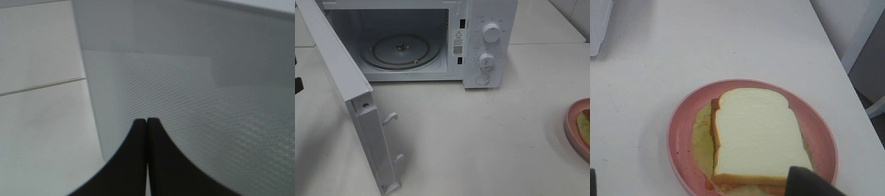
Depth-wise, along the approach, the pink plate located at 682,139 lies in front of the fingers by 278 millimetres.
Counting only the direction the gripper points, the sandwich located at 757,139 is ahead of the jaw tips by 235 millimetres.
Relative to the end effector, the sandwich located at 757,139 falls on the right.
